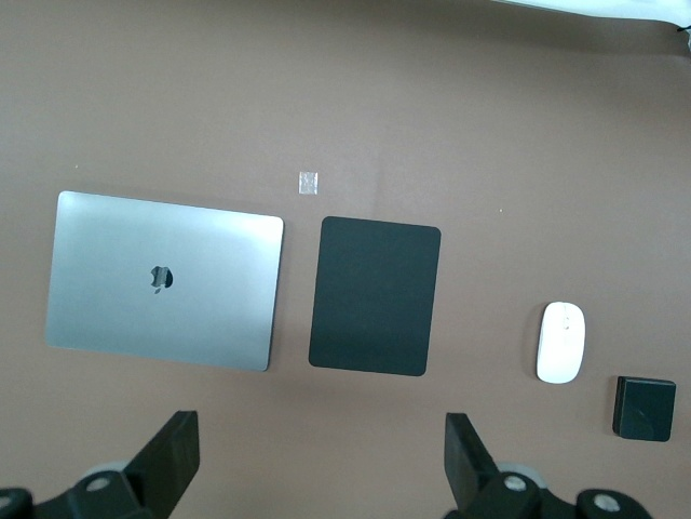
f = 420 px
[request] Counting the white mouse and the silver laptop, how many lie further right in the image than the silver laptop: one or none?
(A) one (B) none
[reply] (A) one
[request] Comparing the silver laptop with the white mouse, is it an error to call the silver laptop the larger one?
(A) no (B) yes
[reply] (A) no
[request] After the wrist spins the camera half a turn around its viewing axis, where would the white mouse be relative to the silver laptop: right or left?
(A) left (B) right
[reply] (A) left
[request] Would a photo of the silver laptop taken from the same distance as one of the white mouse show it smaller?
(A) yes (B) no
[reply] (B) no
